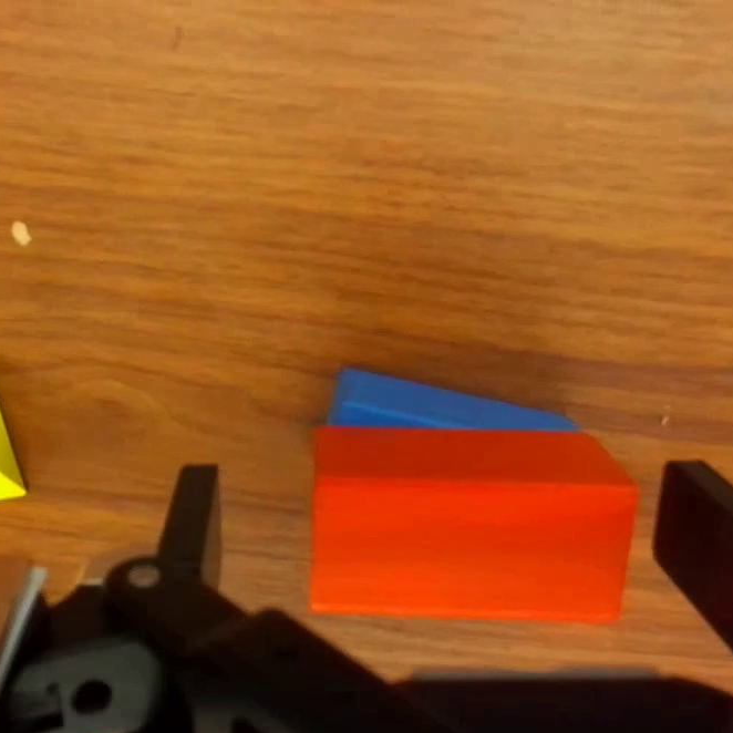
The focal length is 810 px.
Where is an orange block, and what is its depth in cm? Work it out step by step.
Location: (471, 522)
Edges: (313, 518), (631, 529)
Apparent size = √((631 − 313)² + (529 − 518)²) = 318 px
True size ≈ 6.0 cm
Distance = focal length × true size ÷ apparent size = 810 × 6.0 ÷ 318 = 15.3 cm
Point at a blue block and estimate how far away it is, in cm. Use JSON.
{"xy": [378, 400], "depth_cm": 19.5}
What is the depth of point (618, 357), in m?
0.208
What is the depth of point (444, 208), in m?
0.200
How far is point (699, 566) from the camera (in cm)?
14.6
